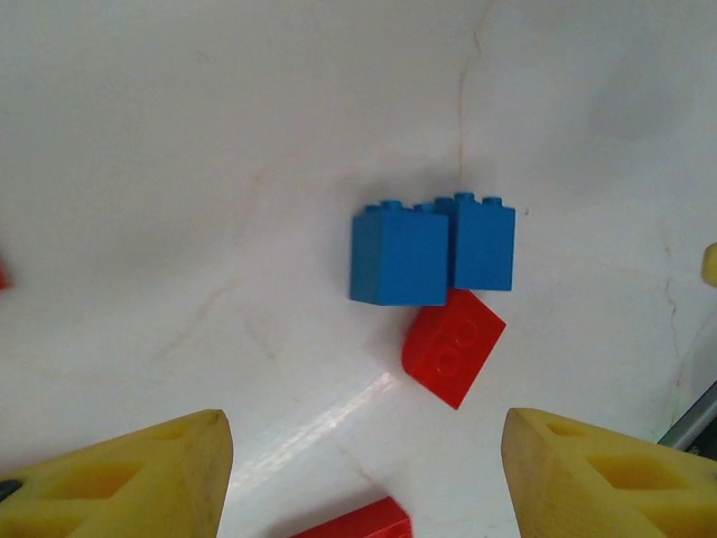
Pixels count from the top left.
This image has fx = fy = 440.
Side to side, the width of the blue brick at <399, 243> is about 4.2 centimeters.
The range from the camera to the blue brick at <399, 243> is 17.7 centimeters.
